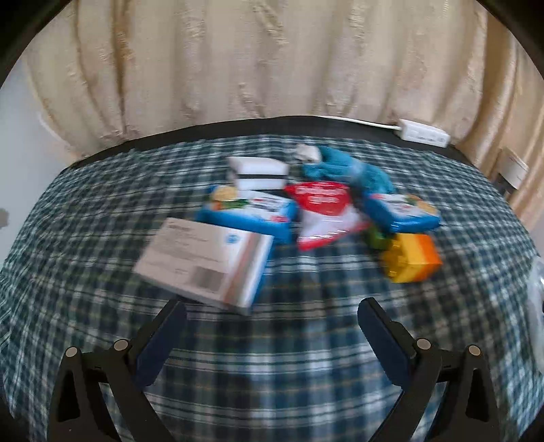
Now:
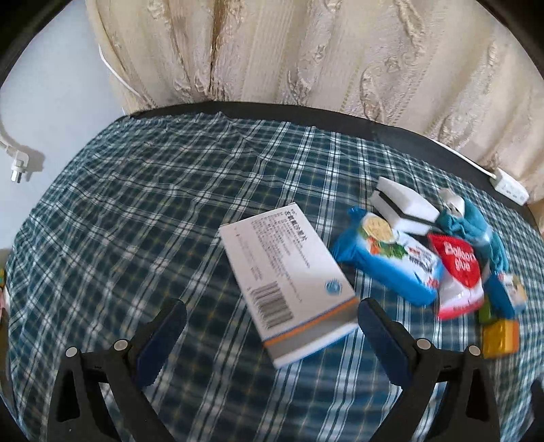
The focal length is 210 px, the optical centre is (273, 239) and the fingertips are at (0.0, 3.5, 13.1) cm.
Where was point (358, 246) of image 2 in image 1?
[204, 210]
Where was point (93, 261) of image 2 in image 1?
[53, 274]
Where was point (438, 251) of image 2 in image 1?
[294, 195]
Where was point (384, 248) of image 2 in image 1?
[228, 204]
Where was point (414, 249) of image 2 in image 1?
[260, 199]
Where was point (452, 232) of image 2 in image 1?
[317, 178]
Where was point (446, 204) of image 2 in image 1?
[298, 156]
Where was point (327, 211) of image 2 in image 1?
[197, 197]
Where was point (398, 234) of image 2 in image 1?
[243, 192]
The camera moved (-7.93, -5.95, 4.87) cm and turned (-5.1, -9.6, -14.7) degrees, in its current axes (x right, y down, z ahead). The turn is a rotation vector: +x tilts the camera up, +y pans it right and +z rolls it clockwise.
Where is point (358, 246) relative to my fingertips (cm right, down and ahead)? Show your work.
Match in image 1: (204, 210)
Lens distortion: too large to triangulate
Estimated depth ≈ 13.8 cm
Right of the camera ≈ 5.9 cm
Down from the camera ≈ 0.5 cm
Offset = (right, down, depth) - fingertips = (5.9, 0.5, 13.8) - (0.0, 3.5, 13.1) = (5.9, -3.0, 0.7) cm
Between the fingers? no
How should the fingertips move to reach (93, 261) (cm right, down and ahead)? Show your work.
Match in image 1: (53, 274)
Lens distortion: too large to triangulate
Estimated depth ≈ 14.4 cm
Right of the camera ≈ -17.1 cm
Down from the camera ≈ 2.1 cm
Offset = (right, down, depth) - fingertips = (-17.1, 2.1, 14.4) - (0.0, 3.5, 13.1) = (-17.1, -1.4, 1.3) cm
Between the fingers? no
